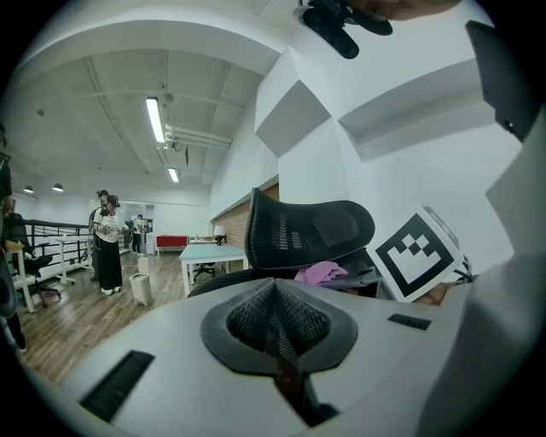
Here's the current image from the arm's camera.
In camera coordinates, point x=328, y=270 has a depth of 0.21 meters.
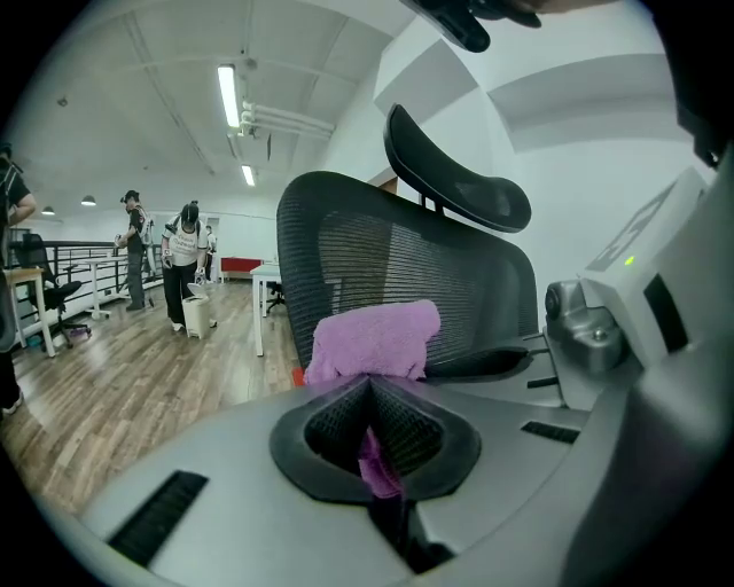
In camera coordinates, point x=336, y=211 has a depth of 0.17 meters.
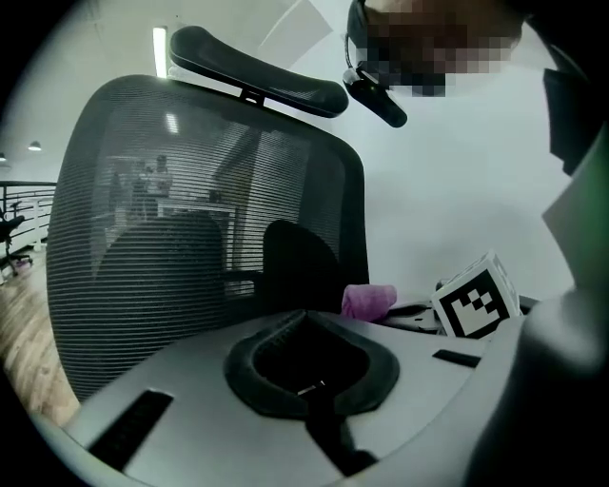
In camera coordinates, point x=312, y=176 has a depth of 0.21 meters.
